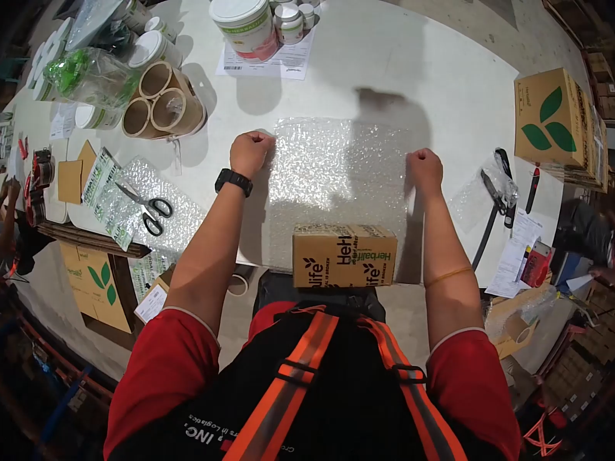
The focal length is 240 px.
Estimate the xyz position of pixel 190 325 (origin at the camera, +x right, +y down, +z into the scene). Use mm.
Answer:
(-138, 110, 236)

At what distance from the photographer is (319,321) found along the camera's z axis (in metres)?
0.343

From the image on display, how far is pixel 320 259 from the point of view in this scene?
42.2 centimetres

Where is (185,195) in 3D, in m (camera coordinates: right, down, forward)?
(-0.286, -0.083, 0.498)

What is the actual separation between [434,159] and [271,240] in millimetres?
395

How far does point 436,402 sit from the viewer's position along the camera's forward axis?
0.199 m

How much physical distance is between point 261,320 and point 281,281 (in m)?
0.129

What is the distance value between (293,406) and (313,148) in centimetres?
45.0

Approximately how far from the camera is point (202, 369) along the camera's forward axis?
20.8 centimetres

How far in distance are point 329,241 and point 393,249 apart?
124 mm

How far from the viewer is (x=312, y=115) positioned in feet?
1.505

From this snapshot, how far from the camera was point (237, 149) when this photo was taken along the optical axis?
0.404 meters

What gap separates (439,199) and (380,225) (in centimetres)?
16.1

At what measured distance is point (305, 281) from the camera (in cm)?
43.3

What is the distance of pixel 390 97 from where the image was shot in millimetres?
455

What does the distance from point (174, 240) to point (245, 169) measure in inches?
11.50

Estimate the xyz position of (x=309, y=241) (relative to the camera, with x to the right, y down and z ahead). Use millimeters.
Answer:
(4, 19, 415)

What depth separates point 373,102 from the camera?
1.496 ft
